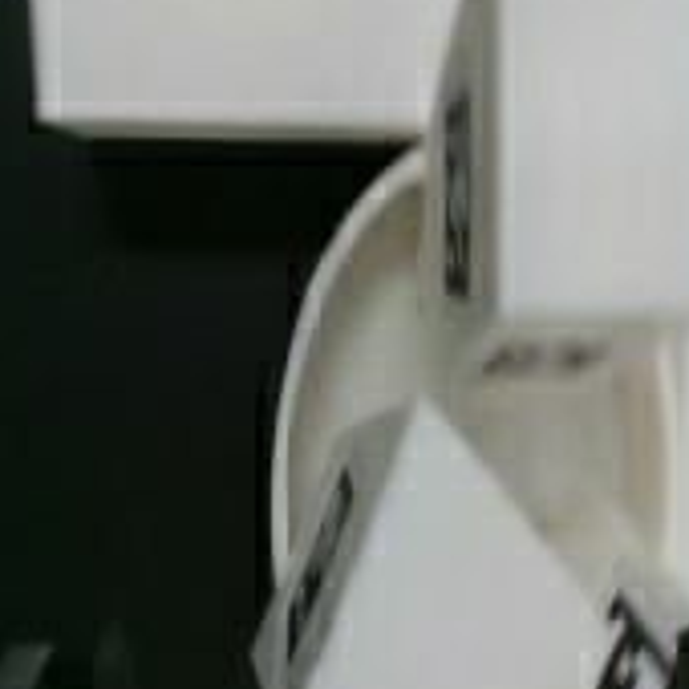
- Let me check the distance from point (x=366, y=139) to point (x=464, y=642). I need it in metres. Just the number.
= 0.104
- Depth reading at point (x=58, y=224), in metres? Just the number.
= 0.179
- For this image, determine the depth of point (x=241, y=597). I need it in metres. Just the number.
= 0.189
- How far is point (x=70, y=520) from where the picture was taken, in metres? Just the number.
= 0.185
- distance from camera to point (x=366, y=139), in metres? Just the number.
= 0.179
